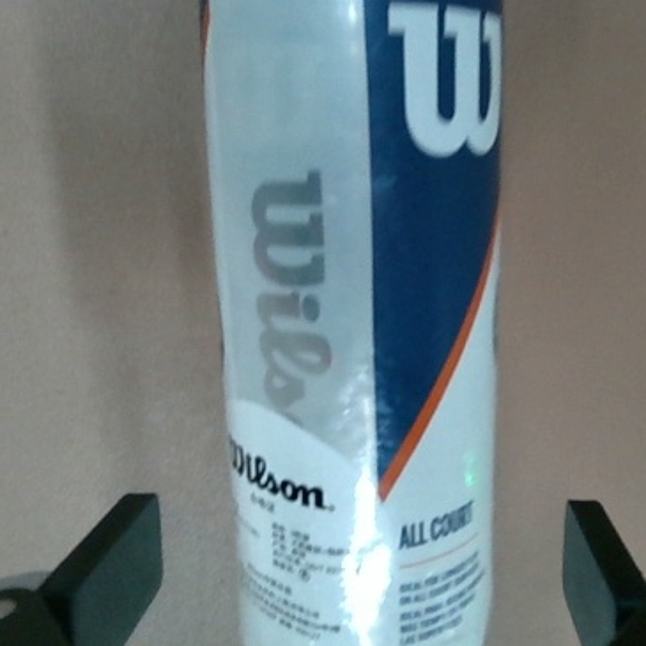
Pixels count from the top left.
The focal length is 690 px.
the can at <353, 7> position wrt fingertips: Left: 0.0 cm, up: 11.8 cm, back: 1.8 cm
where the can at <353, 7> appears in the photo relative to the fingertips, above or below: Above
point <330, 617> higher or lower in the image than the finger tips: Lower
